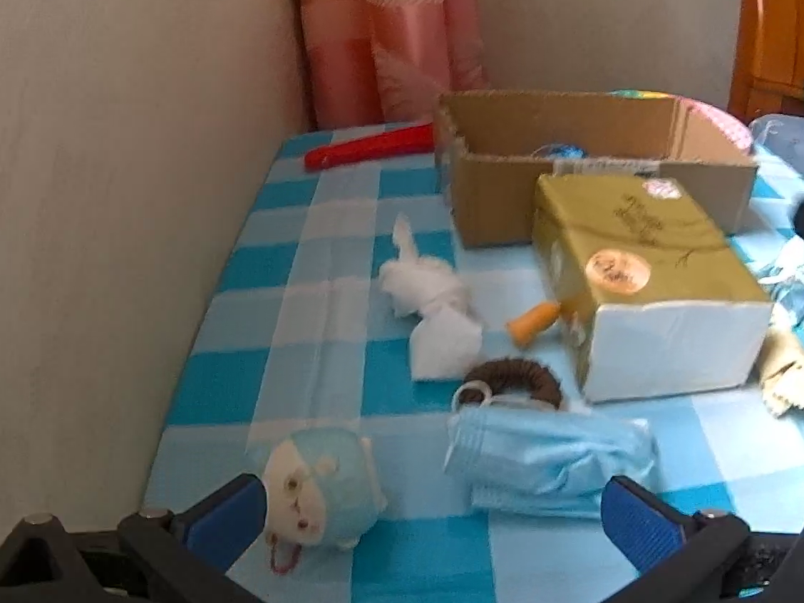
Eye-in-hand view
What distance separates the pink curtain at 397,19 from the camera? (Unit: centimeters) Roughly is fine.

52 centimeters

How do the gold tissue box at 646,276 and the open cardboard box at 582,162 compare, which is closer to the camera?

The gold tissue box

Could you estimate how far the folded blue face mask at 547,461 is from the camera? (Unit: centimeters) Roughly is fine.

19 centimeters

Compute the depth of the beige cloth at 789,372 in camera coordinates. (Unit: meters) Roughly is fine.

0.23 meters

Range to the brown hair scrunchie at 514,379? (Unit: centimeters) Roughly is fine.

26 centimeters

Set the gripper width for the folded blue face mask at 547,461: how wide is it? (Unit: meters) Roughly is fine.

0.04 meters

